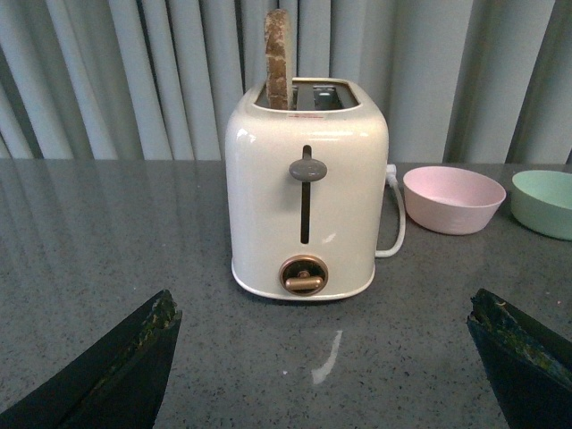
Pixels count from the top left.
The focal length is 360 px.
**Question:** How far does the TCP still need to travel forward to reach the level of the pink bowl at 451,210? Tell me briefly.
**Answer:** Still 0.265 meters.

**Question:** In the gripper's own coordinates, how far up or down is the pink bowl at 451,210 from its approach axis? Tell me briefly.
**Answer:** Shift 0.117 meters down.

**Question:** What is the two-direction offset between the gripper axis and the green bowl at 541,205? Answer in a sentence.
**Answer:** It's 0.279 meters to the right and 0.115 meters down in the gripper's frame.

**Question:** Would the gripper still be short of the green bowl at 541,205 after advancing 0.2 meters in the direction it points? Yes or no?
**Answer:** yes

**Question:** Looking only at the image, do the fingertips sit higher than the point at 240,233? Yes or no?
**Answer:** No.

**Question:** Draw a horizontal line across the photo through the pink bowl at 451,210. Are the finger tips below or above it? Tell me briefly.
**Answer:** The finger tips appear below the pink bowl at 451,210 in the photo.

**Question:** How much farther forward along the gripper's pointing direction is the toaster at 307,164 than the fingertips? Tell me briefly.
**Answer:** Approx. 0.133 meters.

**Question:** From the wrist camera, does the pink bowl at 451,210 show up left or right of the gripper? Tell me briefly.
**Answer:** For the pink bowl at 451,210, it's right.

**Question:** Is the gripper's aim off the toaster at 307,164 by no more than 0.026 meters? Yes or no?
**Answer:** yes

